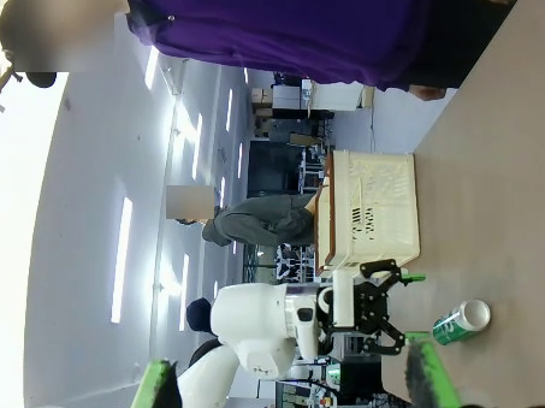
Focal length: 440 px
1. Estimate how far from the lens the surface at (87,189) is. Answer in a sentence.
Seen from the camera, the surface at (87,189) lies at a depth of 2.7 metres.
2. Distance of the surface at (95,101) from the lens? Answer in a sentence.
From where the picture was taken, the surface at (95,101) is about 2.8 metres away.
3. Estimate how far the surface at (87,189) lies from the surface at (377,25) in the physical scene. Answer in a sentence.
The actual distance between the surface at (377,25) and the surface at (87,189) is close to 2.5 metres.
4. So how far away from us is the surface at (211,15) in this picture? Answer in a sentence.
From the lens, the surface at (211,15) is about 0.7 metres away.
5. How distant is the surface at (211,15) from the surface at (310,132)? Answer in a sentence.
Measured point to point, the surface at (310,132) and the surface at (211,15) are 4.8 metres apart.
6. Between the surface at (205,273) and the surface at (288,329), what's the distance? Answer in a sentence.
The real-world distance between the surface at (205,273) and the surface at (288,329) is approximately 4.5 metres.
